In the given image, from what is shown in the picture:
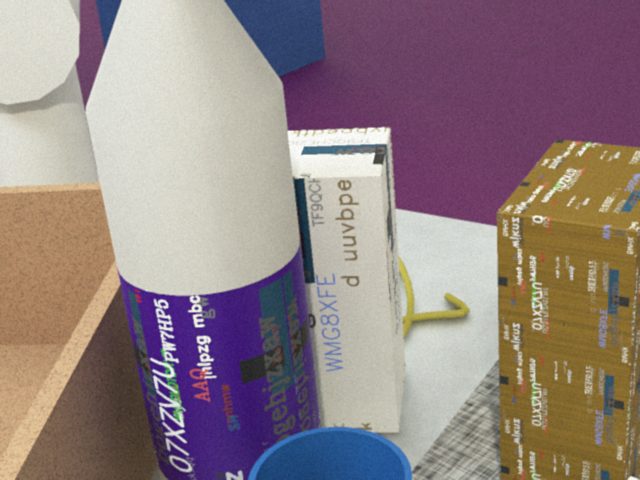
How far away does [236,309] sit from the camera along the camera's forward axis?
0.465 meters

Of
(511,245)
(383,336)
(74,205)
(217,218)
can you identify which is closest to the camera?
(217,218)

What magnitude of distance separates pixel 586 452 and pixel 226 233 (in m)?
0.217

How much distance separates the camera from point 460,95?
3210mm

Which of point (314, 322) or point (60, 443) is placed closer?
point (60, 443)

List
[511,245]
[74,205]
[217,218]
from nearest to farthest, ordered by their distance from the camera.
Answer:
[217,218] → [511,245] → [74,205]

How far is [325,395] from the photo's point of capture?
1.972ft

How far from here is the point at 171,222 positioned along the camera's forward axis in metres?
0.443

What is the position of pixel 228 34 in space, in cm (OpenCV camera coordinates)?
(-3.9, -8.6, 43.6)

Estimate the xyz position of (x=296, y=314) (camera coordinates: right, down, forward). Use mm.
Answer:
(-11, 35, 492)

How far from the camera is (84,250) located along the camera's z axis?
68.8 cm

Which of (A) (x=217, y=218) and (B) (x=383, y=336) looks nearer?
(A) (x=217, y=218)

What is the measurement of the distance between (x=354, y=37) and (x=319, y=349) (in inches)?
133.85

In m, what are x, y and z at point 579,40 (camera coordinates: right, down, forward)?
(0.901, -0.693, 3.599)

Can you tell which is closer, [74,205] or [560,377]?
[560,377]

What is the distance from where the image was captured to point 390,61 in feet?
11.749

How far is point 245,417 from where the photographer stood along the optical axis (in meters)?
0.491

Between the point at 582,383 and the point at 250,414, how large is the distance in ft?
0.528

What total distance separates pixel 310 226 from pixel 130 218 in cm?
12.7

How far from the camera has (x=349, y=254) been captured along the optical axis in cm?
55.6

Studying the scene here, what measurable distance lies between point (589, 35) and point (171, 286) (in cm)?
342.0

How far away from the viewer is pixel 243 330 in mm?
471

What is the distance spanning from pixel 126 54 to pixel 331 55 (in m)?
3.330
